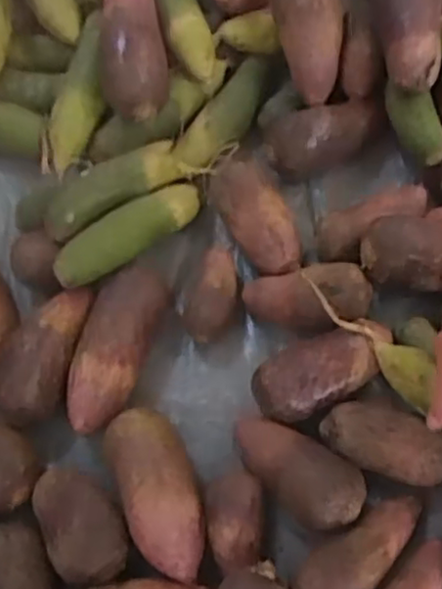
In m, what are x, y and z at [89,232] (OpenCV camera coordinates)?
(-0.130, -0.059, 0.715)

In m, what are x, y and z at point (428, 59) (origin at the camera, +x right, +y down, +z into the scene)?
(0.224, -0.248, 0.729)

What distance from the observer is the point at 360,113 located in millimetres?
816

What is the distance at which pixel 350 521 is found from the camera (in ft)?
1.933

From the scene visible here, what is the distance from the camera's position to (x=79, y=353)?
27.74 inches

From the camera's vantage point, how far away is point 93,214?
0.755m

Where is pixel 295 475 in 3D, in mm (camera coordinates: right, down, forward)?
(70, 170, 605)

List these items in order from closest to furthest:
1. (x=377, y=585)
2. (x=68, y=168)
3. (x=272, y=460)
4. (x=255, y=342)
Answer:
1. (x=377, y=585)
2. (x=272, y=460)
3. (x=255, y=342)
4. (x=68, y=168)

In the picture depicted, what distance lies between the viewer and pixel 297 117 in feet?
2.610

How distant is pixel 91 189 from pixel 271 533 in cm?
40.8

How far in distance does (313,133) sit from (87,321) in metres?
0.329

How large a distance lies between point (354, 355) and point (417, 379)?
0.073 meters

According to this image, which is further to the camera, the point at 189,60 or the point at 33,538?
the point at 189,60

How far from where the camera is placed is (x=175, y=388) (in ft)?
2.403

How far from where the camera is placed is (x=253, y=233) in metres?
0.752

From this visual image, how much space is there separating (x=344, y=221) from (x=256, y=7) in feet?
1.061

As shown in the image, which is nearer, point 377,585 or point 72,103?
point 377,585

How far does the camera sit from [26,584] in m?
0.591

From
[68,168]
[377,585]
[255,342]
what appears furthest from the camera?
[68,168]

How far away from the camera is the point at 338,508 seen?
0.578 metres

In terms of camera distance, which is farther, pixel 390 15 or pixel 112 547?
pixel 390 15

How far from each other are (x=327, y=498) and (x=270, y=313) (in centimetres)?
22.3

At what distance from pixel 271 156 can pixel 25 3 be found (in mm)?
384
